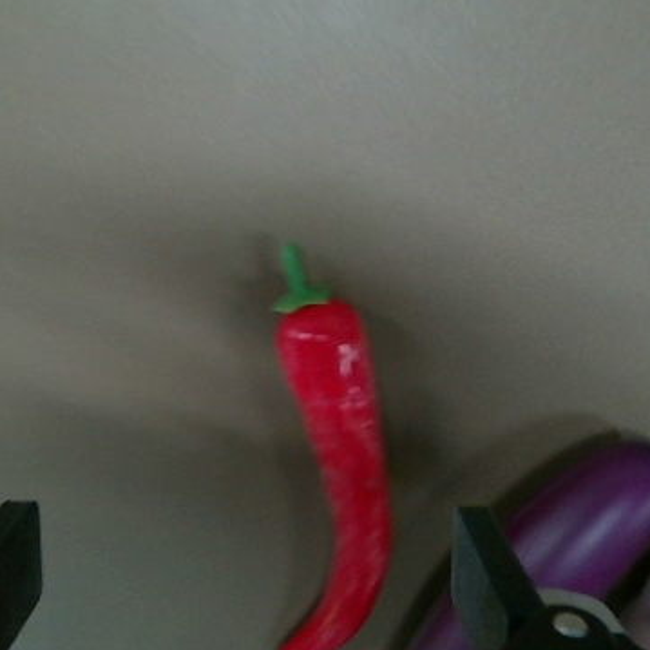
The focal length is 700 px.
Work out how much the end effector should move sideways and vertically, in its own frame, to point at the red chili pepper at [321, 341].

1.9 centimetres to the right, 2.7 centimetres up

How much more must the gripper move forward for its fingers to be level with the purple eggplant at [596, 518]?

6.5 centimetres

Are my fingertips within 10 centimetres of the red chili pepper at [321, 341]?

Yep

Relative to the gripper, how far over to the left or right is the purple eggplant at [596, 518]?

11.1 centimetres to the right

